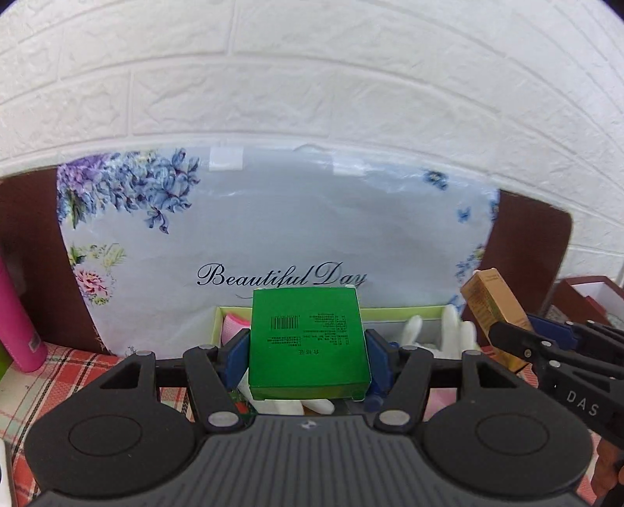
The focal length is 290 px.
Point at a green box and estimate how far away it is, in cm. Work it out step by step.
Pixel: (308, 343)
Opposite edges: (250, 343), (365, 343)
Size in pixels = 365 - 250 = 115 px
Physical size: about 5.6 cm
Distance from the camera = focal length * physical size / size in pixels = 290 * 5.6 / 115 = 14.1 cm
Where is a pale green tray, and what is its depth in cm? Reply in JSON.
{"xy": [234, 312], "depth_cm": 30.4}
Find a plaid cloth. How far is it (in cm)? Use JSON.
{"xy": [78, 371], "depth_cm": 27.9}
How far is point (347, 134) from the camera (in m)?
0.255
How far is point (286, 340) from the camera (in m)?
0.137
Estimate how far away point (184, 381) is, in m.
0.089
